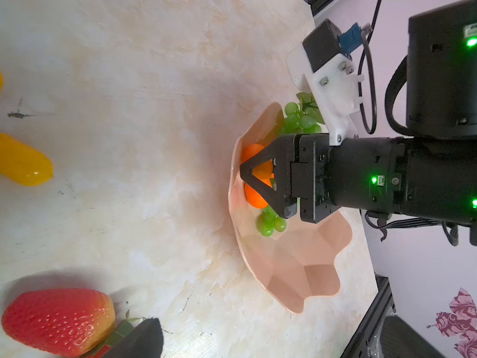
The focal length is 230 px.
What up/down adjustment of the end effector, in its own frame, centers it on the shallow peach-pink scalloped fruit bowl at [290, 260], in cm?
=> 13.9 centimetres down
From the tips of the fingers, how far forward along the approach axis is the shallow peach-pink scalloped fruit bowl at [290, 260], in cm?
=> 20.5 centimetres
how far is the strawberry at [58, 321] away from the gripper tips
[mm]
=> 148 millimetres
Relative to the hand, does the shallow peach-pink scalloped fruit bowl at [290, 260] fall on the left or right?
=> right
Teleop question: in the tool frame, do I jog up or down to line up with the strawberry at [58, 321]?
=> down
